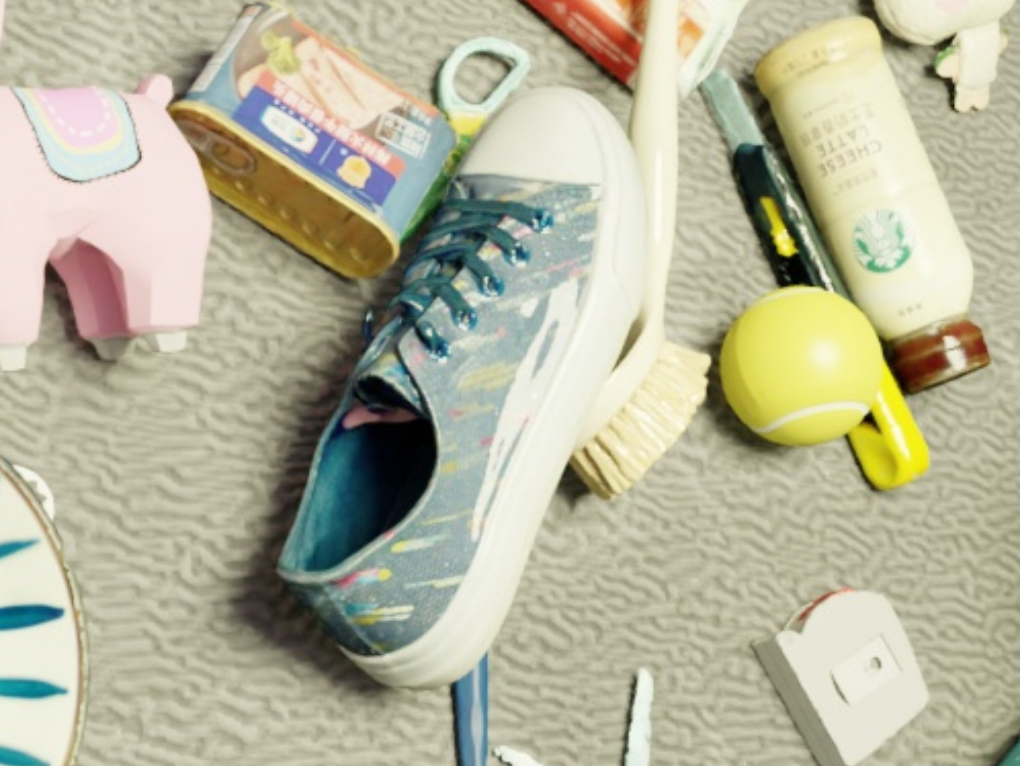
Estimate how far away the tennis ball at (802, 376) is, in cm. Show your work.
Edge pixels: (717, 365), (886, 365)
Physical size parallel to the image plane ≈ 6.9 cm
Size in pixels = 886 − 717 = 169 px
Focal length ≈ 1880 px
Depth = focal length × physical size ÷ size in pixels = 1880 × 6.9 ÷ 169 = 76.8 cm
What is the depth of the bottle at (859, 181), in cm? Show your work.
Edge pixels: (803, 30), (947, 382)
Physical size parallel to the image plane ≈ 16.6 cm
Size in pixels = √((947 − 803)² + (382 − 30)²) = 380 px
Depth = focal length × physical size ÷ size in pixels = 1880 × 16.6 ÷ 380 = 82.1 cm
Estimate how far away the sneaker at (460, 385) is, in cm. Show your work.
Edge pixels: (601, 104), (354, 666)
Physical size parallel to the image plane ≈ 21.9 cm
Size in pixels = √((601 − 354)² + (666 − 104)²) = 614 px
Depth = focal length × physical size ÷ size in pixels = 1880 × 21.9 ÷ 614 = 67.1 cm
